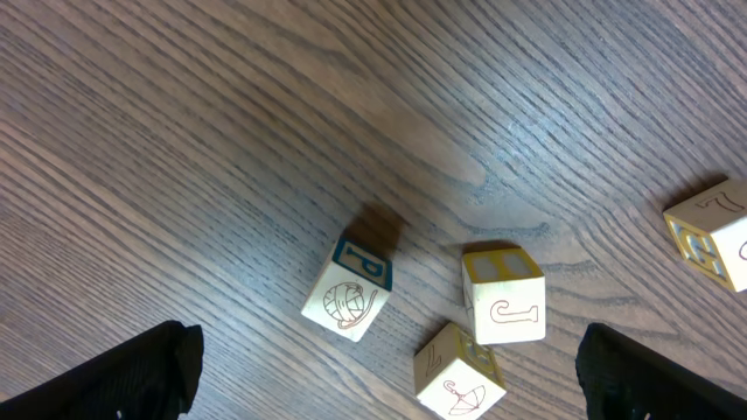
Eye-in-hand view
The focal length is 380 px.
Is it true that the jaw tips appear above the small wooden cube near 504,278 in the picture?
no
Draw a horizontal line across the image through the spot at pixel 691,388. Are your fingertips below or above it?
above
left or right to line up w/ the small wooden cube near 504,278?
right
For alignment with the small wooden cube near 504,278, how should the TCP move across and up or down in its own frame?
right by 55 millimeters, down by 23 millimeters
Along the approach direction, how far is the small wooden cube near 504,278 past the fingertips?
59 millimeters
